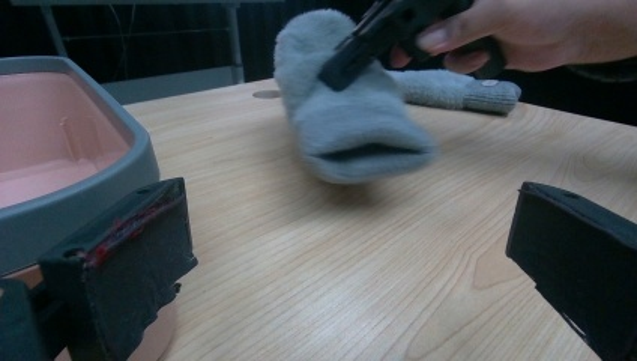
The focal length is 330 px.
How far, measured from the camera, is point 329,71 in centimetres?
24.6

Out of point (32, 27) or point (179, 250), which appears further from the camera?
point (32, 27)

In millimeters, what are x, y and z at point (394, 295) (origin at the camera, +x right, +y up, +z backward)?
(39, -59, -166)

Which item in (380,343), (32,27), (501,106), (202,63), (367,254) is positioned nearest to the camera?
(380,343)

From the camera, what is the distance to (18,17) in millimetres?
1273

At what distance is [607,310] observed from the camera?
0.062 meters

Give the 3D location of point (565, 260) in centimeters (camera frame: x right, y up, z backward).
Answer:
(5.4, -1.8, -7.1)

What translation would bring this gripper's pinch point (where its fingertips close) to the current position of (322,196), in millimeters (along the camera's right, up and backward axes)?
(-7, -10, -137)

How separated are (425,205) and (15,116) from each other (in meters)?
0.331

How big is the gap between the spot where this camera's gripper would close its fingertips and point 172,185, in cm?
5.6

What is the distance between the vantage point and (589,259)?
0.065 meters

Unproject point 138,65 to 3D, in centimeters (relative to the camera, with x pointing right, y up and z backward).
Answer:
(-90.5, 58.1, -163.1)

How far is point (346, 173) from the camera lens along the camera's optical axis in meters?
0.208

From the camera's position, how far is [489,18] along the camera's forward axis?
21.2 centimetres

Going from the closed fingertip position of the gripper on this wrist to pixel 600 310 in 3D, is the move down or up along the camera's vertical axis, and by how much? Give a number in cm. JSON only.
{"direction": "down", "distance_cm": 2.4}

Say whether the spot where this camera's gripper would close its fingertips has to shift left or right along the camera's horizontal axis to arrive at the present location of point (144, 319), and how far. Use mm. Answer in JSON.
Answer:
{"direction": "left", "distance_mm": 46}

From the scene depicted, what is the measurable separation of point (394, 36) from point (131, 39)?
1.752m

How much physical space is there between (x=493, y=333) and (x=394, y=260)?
0.059m

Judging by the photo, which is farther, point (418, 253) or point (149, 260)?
point (418, 253)

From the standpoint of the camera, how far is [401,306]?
0.161m

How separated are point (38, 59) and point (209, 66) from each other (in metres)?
1.679

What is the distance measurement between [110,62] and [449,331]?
187.3cm

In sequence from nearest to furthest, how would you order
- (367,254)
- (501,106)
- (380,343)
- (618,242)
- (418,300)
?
(618,242)
(380,343)
(418,300)
(367,254)
(501,106)

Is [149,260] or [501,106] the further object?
[501,106]

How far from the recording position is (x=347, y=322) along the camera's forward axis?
153 mm

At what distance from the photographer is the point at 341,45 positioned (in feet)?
0.820

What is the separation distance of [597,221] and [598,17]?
225 millimetres
